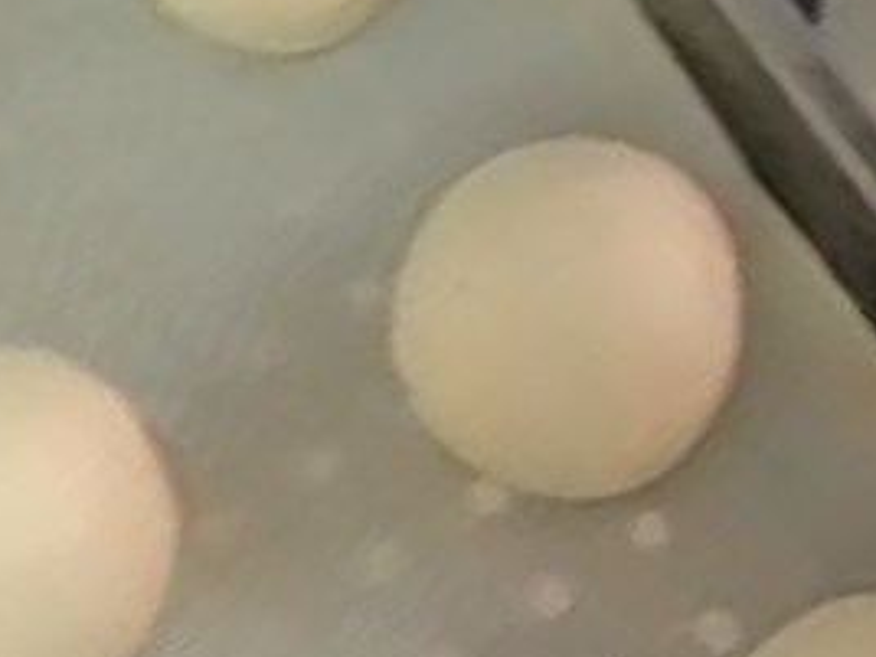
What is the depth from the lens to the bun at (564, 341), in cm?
43.1
